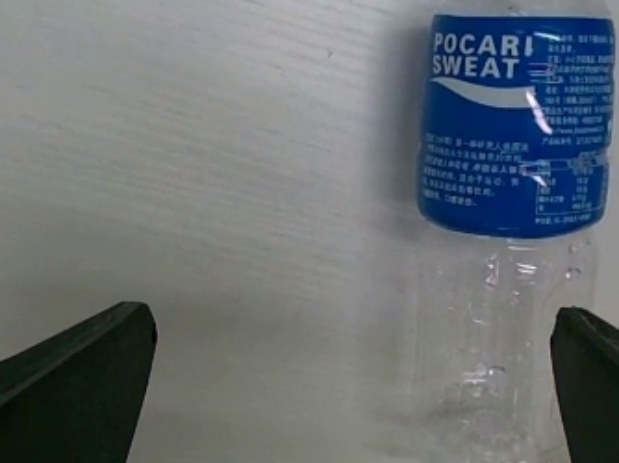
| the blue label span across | 5.9 centimetres |
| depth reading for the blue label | 21.4 centimetres |
